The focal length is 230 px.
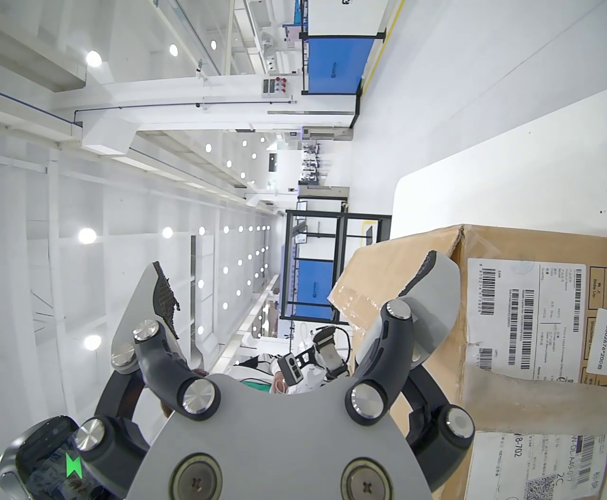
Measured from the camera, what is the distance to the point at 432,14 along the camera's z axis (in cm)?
152.7

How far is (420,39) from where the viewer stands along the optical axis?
1.77 m

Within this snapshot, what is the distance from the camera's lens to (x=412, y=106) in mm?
2023

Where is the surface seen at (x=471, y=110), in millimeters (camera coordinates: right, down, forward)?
(1086, -792, 1202)

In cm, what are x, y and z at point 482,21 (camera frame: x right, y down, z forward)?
(107.5, -122.0, 102.9)

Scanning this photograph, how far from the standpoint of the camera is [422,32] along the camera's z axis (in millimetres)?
1730

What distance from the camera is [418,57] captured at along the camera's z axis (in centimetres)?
185.3

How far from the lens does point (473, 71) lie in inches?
45.51

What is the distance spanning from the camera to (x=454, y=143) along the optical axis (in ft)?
4.57

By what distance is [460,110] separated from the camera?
130.3 centimetres

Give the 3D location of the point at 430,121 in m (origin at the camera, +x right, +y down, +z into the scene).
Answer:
(1.154, -0.993, 1.694)

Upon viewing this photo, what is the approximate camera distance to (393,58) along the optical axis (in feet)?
8.25

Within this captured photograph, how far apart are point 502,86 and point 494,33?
301 millimetres
